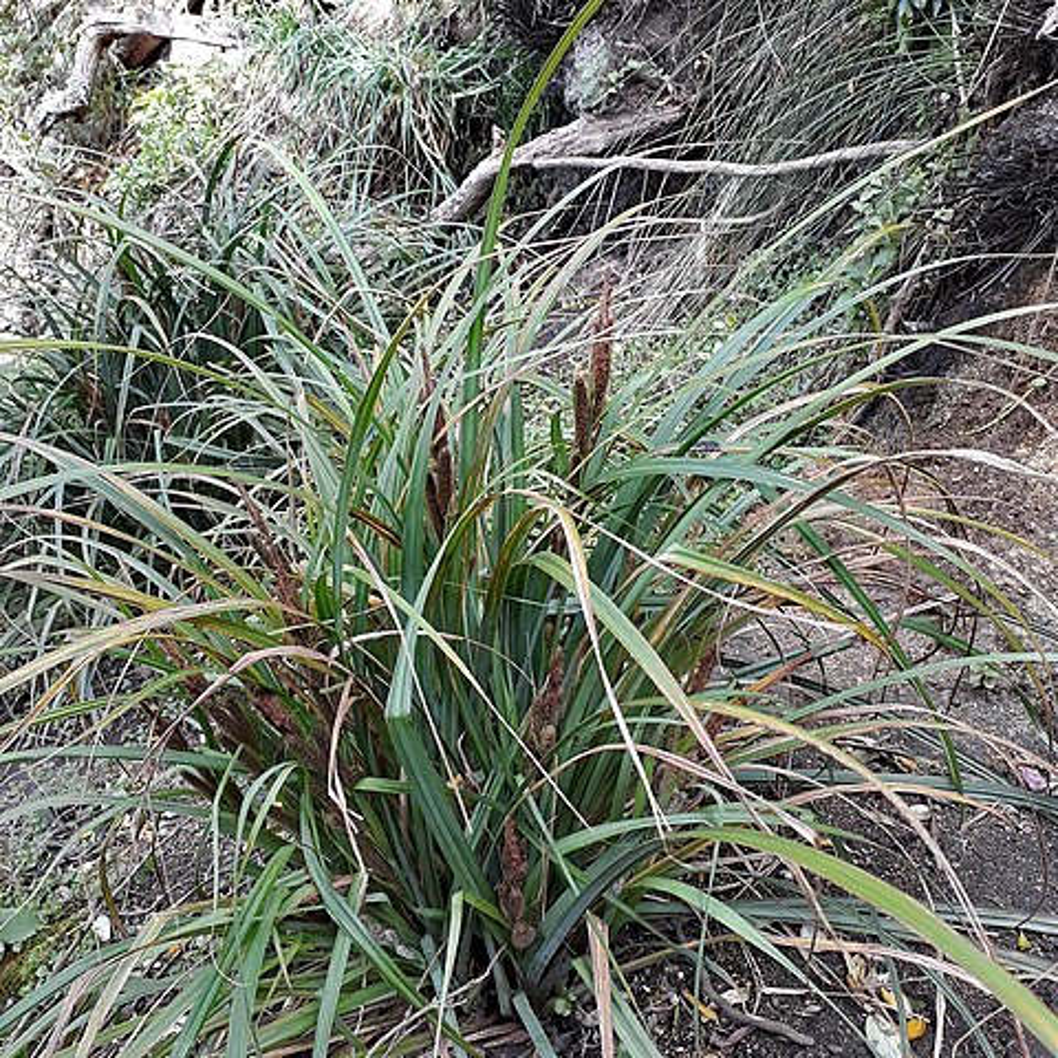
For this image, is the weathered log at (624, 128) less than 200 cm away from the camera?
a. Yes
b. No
b
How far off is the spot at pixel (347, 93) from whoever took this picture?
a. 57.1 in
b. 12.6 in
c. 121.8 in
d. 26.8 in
c
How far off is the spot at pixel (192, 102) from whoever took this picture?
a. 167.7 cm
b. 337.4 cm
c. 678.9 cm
b
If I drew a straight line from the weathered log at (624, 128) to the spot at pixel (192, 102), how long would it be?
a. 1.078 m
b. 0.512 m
a
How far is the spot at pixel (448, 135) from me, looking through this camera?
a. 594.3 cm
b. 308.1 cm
b
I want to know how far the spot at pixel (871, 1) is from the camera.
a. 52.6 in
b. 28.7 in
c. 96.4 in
c
